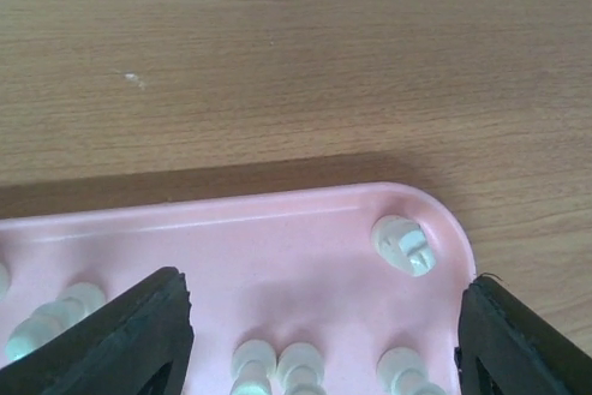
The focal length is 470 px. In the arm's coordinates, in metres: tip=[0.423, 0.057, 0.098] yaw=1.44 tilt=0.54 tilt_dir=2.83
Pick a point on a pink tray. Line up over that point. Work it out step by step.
Pink tray: at (282, 267)
Where the gripper would land: (308, 240)
Offset right in the picture ≈ -0.009 m
Offset up in the picture ≈ -0.009 m
Picture right, in the arm's axes = (cos(yaw), sin(yaw)) = (cos(1.44), sin(1.44)) = (0.130, 0.991)
Picture up, in the arm's axes = (-sin(yaw), cos(yaw)) = (-0.991, 0.130)
Move = offset right × picture right + offset up × picture up = -0.009 × (0.130, 0.991) + (-0.009) × (-0.991, 0.130) = (0.008, -0.010) m
Target = tip + move = (0.423, 0.057) + (0.008, -0.010) = (0.431, 0.047) m
Length of the move = √(0.008² + (-0.010)²) = 0.013 m
Already lined up (within 0.02 m)? 0.013 < 0.02, so yes
